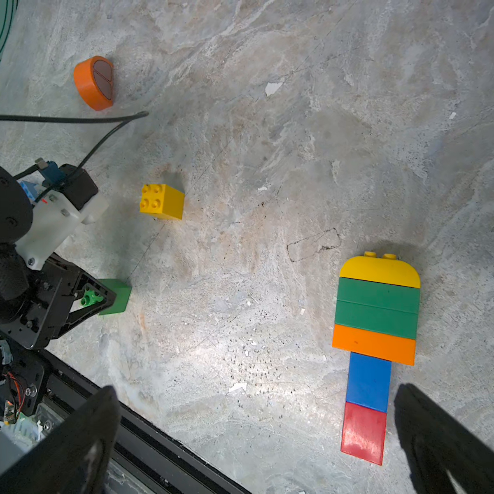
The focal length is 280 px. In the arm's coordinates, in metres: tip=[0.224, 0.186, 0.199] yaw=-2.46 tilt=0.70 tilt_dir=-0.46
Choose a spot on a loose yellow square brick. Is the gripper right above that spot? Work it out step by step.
Loose yellow square brick: at (161, 201)
Going straight down, the gripper lands at: (317, 330)
Gap right in the image ≈ -0.167 m
Gap up in the image ≈ 0.129 m
Image right, in the arm's axes = (cos(yaw), sin(yaw)) = (cos(-2.46), sin(-2.46)) = (-0.777, -0.630)
Image up, in the arm's axes = (-sin(yaw), cos(yaw)) = (0.630, -0.777)
Move = gap right * image right + gap up * image up = -0.167 * (-0.777, -0.630) + 0.129 * (0.630, -0.777) = (0.211, 0.005) m
New position = tip + move = (0.224, 0.186) + (0.211, 0.005) = (0.435, 0.191) m
Length of the move = sqrt(0.211^2 + 0.005^2) = 0.211 m
Lined up (within 0.02 m)? 0.211 >= 0.02, so no
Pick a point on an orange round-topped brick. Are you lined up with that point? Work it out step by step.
Orange round-topped brick: at (93, 83)
Going straight down, the gripper lands at: (317, 330)
Gap right in the image ≈ -0.293 m
Gap up in the image ≈ 0.298 m
Image right, in the arm's axes = (cos(yaw), sin(yaw)) = (cos(-2.46), sin(-2.46)) = (-0.777, -0.630)
Image up, in the arm's axes = (-sin(yaw), cos(yaw)) = (0.630, -0.777)
Move = gap right * image right + gap up * image up = -0.293 * (-0.777, -0.630) + 0.298 * (0.630, -0.777) = (0.415, -0.047) m
New position = tip + move = (0.224, 0.186) + (0.415, -0.047) = (0.639, 0.139) m
Length of the move = sqrt(0.415^2 + (-0.047)^2) = 0.418 m
Lined up (within 0.02 m)? 0.418 >= 0.02, so no
